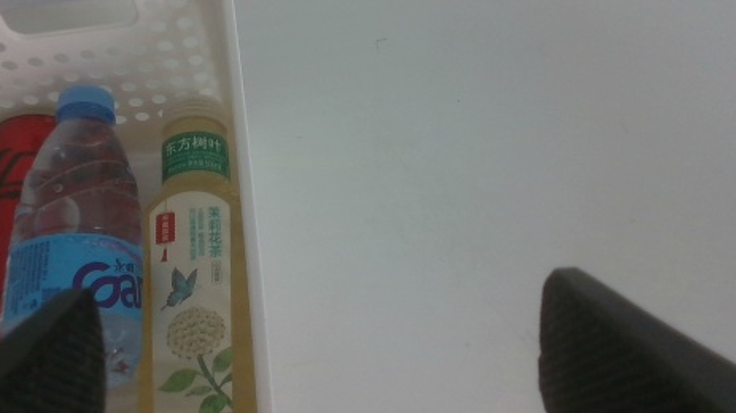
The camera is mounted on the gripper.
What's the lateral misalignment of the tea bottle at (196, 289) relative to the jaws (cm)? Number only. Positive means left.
5.6
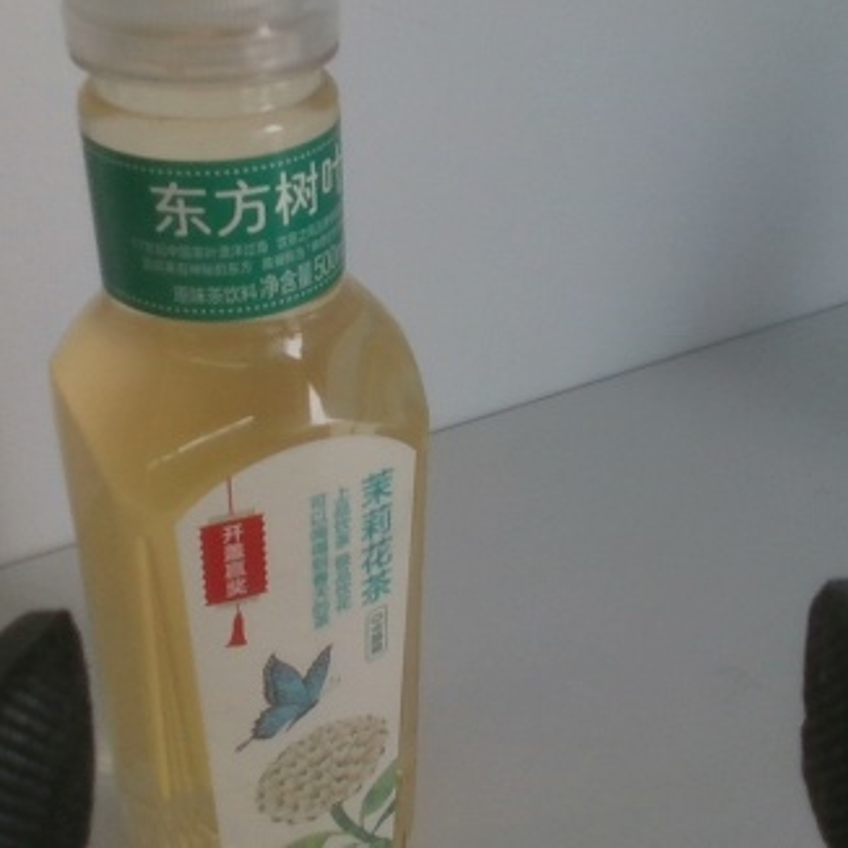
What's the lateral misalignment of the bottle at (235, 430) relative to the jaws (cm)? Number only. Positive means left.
3.2
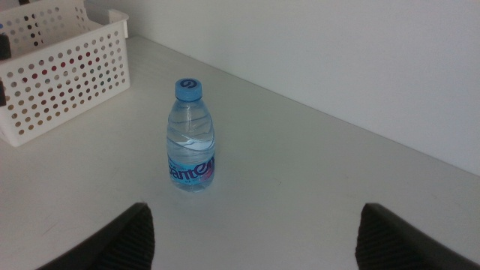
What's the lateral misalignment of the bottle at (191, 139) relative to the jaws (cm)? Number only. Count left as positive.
6.7
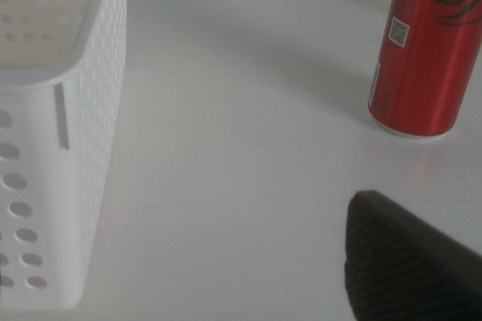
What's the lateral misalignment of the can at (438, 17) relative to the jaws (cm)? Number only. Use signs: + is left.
-15.5
